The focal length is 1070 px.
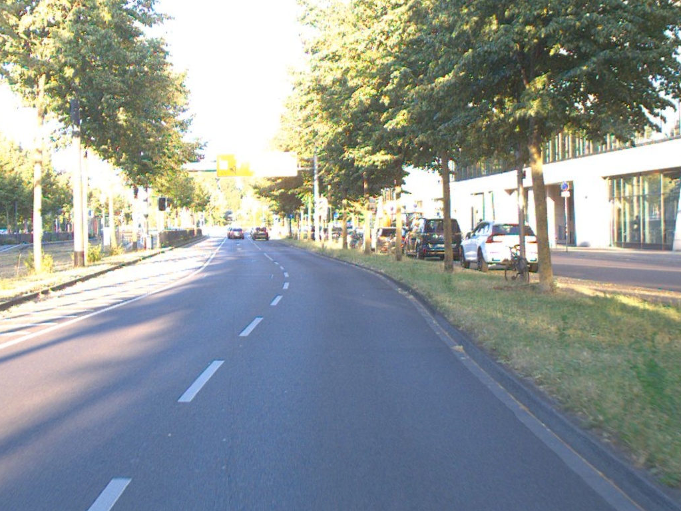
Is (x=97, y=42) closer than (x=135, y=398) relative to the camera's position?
No

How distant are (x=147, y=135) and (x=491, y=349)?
102 feet

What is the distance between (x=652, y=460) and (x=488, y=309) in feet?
31.9

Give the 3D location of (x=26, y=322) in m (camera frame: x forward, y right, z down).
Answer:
(16.36, -4.84, 0.98)

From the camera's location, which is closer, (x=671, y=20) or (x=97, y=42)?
(x=671, y=20)

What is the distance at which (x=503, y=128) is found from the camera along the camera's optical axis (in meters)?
24.5

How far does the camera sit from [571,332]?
13116 millimetres

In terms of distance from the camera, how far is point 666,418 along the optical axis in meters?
7.03

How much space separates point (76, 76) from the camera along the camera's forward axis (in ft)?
107

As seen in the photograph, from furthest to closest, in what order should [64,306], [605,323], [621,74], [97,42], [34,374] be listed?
[97,42]
[621,74]
[64,306]
[605,323]
[34,374]

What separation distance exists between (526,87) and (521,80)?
3756 millimetres

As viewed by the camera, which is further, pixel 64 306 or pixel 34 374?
pixel 64 306

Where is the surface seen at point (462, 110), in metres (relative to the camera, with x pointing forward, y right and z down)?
(25.52, 2.87, -3.25)

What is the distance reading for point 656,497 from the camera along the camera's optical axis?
6095 mm

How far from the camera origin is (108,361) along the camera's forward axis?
1171 cm

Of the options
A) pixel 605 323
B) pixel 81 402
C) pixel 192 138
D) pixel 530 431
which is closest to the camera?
pixel 530 431

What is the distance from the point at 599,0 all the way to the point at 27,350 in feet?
40.8

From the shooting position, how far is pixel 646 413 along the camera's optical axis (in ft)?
23.6

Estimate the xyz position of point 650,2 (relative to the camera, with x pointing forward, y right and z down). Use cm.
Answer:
(1971, 559, -436)

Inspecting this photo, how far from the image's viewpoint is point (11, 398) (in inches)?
364

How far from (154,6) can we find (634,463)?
90.9 ft

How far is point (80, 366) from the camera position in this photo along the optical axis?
11252mm

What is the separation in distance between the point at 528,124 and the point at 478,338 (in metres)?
11.7
